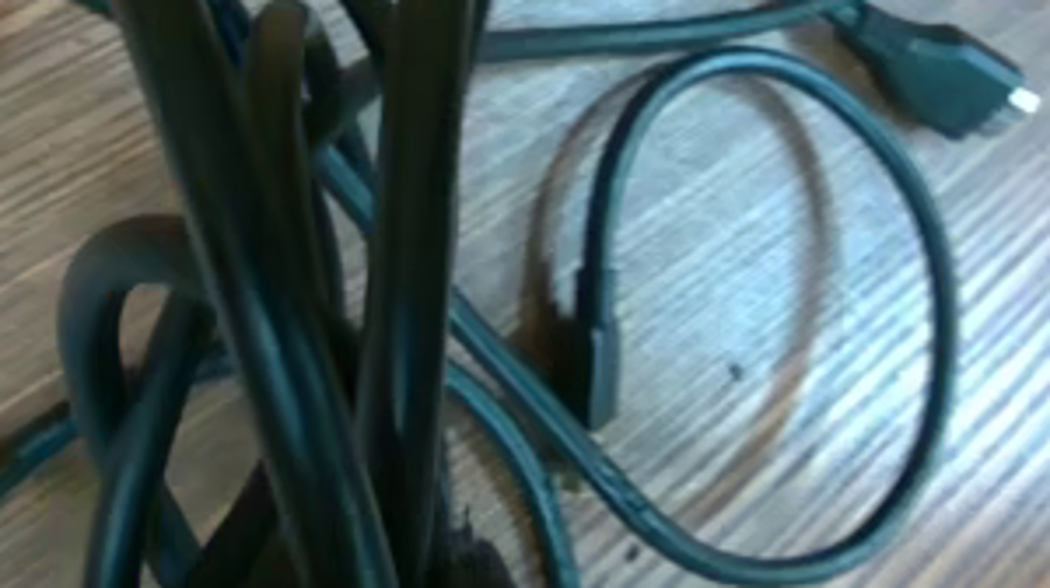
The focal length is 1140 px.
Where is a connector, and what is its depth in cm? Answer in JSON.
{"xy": [950, 82], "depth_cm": 24.3}
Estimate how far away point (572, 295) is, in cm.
21.2
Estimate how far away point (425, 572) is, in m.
0.08
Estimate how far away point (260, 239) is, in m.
0.07
